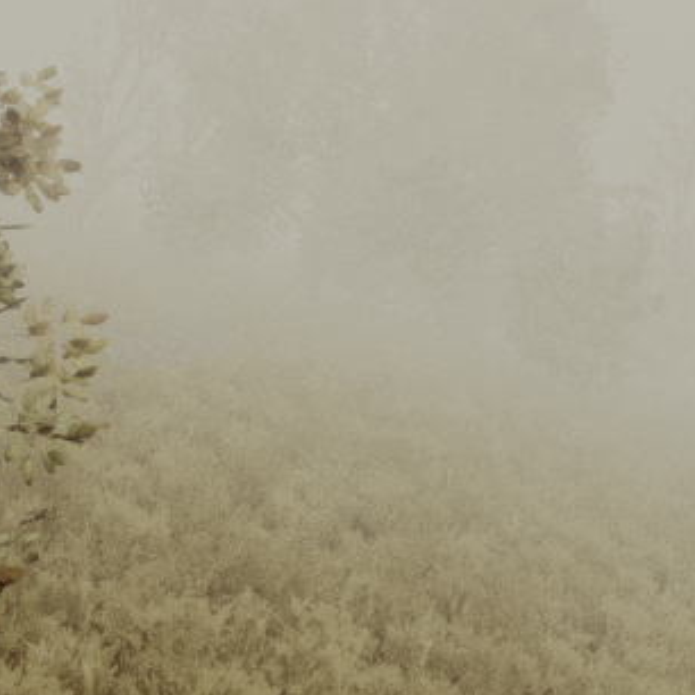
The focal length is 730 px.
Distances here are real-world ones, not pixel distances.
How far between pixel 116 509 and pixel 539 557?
15.3ft

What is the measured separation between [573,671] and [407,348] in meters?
15.2

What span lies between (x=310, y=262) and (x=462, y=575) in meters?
20.8

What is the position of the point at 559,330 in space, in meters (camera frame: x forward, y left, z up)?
(21.63, -5.95, 0.50)

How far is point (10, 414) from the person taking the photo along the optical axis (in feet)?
25.5

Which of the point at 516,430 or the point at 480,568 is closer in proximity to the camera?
the point at 480,568

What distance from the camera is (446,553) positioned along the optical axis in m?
7.33

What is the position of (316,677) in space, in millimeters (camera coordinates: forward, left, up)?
(4675, 216, -2112)

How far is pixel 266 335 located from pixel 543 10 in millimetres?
12158

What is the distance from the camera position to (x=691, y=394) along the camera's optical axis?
104 ft

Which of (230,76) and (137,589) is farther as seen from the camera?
(230,76)

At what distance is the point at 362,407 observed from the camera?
1307cm

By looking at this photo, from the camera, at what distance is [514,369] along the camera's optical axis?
77.4 ft

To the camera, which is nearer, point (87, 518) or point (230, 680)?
point (230, 680)

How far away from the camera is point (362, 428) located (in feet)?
36.5

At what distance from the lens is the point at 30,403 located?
4002mm

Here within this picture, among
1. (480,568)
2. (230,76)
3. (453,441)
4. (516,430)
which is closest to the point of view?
(480,568)

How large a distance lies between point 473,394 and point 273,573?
11.2 metres

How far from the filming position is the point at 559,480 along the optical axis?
12.0 m

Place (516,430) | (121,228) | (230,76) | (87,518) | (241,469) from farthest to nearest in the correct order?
(121,228), (230,76), (516,430), (241,469), (87,518)

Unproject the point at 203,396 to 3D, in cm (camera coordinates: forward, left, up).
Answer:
(1092, 223, -74)

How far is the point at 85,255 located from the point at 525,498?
700 inches

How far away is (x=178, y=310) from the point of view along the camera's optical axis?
19531 mm
